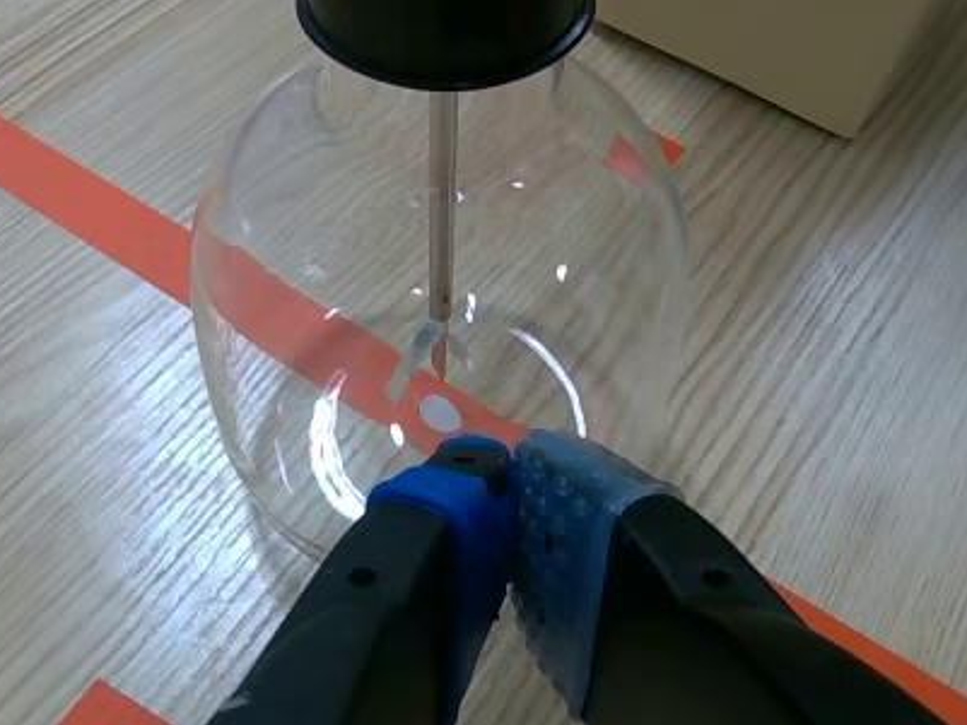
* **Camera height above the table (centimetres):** 19.1
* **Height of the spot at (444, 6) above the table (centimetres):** 12.3
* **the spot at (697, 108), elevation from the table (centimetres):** 0.0
